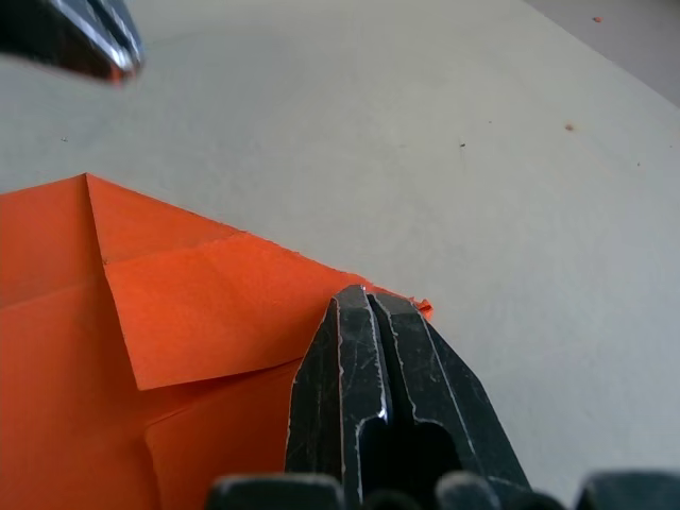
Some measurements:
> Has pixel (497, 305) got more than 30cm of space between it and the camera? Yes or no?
No.
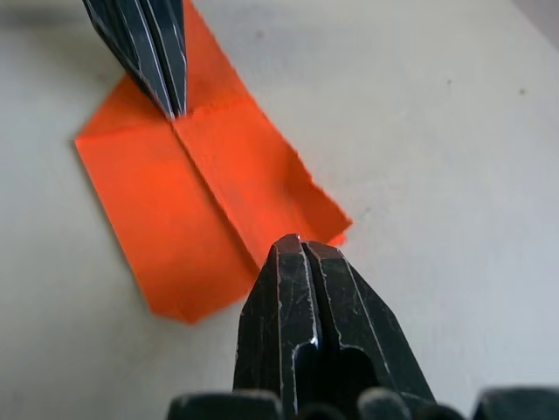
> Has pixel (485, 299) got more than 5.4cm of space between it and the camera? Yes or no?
Yes.
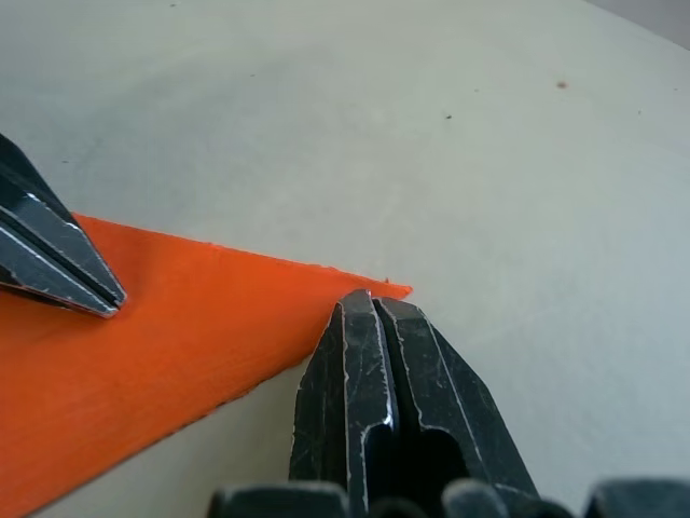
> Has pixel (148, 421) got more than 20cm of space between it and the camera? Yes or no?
No.
